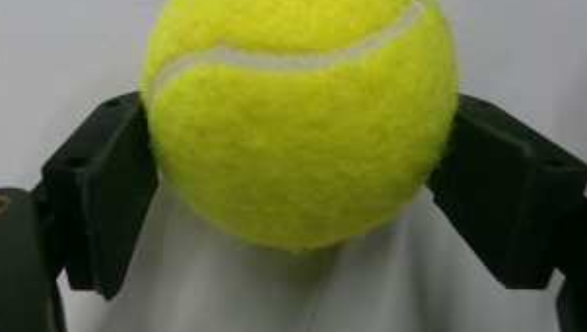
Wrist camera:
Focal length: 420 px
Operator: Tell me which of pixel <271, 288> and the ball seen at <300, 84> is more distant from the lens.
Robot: Pixel <271, 288>.
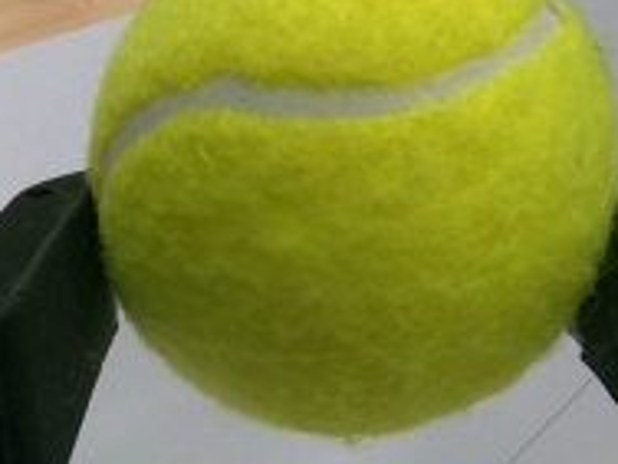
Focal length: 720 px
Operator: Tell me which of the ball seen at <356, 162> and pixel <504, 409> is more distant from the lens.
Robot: Pixel <504, 409>.
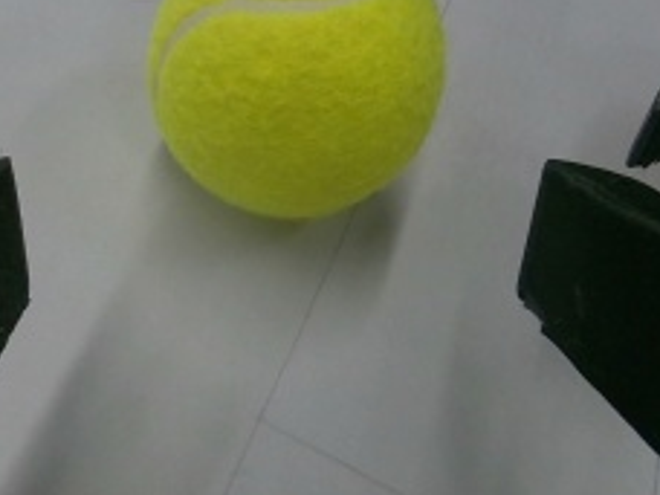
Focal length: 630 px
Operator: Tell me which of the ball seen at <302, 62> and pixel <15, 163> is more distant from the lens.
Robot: Pixel <15, 163>.
